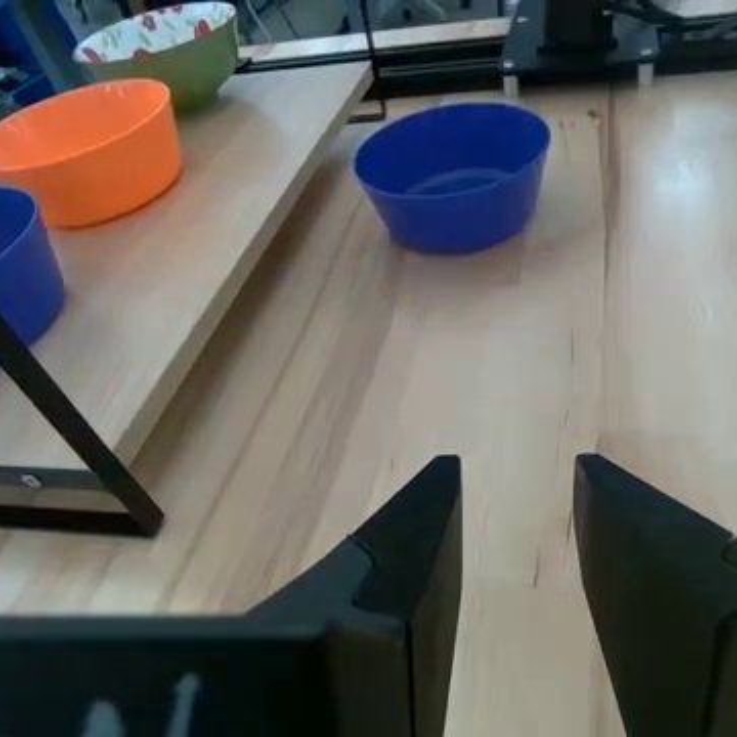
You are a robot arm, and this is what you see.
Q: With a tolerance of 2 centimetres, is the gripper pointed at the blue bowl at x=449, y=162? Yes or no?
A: No.
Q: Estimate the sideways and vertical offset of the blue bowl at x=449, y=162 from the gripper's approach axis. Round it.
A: 2 centimetres left and 4 centimetres up.
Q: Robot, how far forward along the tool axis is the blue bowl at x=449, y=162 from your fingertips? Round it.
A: About 38 centimetres.
